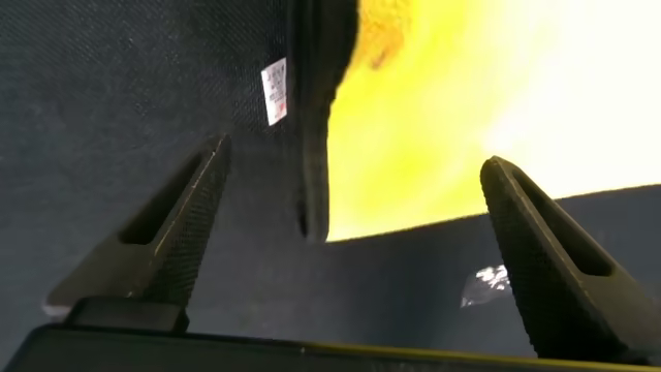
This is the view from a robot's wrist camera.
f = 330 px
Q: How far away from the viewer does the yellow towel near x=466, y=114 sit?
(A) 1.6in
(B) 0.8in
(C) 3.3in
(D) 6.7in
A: D
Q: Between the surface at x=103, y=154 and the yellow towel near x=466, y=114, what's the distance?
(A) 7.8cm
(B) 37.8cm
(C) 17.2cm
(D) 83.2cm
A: C
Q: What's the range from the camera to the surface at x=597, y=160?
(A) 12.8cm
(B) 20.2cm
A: B
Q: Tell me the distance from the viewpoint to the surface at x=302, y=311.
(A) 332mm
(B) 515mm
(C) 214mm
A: C
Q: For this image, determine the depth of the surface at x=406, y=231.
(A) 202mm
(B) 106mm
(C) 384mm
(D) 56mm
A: A
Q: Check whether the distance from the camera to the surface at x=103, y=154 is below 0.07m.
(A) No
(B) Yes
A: A
